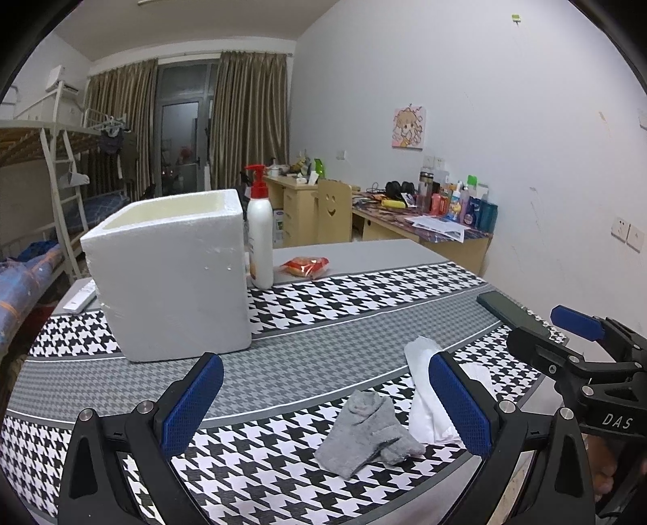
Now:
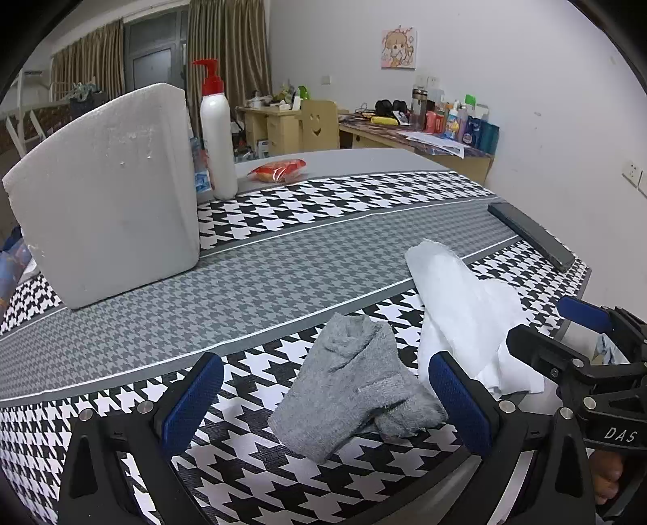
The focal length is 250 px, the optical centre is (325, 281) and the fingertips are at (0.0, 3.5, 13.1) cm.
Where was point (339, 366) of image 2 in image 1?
[359, 421]
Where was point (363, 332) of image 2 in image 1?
[374, 402]
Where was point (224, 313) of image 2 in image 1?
[276, 386]
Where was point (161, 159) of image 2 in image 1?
[237, 271]
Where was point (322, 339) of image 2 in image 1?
[348, 406]
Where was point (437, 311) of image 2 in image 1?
[424, 388]
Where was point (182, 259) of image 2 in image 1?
[240, 341]
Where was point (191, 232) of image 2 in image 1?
[249, 323]
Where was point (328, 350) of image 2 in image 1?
[352, 413]
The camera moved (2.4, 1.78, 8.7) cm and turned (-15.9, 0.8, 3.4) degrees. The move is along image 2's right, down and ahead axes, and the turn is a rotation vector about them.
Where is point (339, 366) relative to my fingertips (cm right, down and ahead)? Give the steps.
Same point in image 1: (359, 421)
Lens distortion: too large to triangulate
Depth by eye ≈ 12.1 cm
Right of the camera ≈ 0.7 cm
Down from the camera ≈ 4.3 cm
From the fingertips = (right, down, depth) − fingertips = (0.7, 4.3, 12.1) − (0.0, 3.5, 13.1) = (0.7, 0.8, -1.0) cm
Between the fingers? yes
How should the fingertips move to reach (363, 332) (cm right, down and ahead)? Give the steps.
Same point in image 1: (374, 402)
Lens distortion: too large to triangulate
Depth by eye ≈ 13.3 cm
Right of the camera = (x − centre x) × depth ÷ focal length = (363 − 325) × 13.3 ÷ 250 = 2.0 cm
Down from the camera = (y − centre y) × depth ÷ focal length = (332 − 281) × 13.3 ÷ 250 = 2.7 cm
From the fingertips = (right, down, depth) − fingertips = (2.0, 2.7, 13.3) − (0.0, 3.5, 13.1) = (2.0, -0.8, 0.2) cm
Between the fingers? maybe
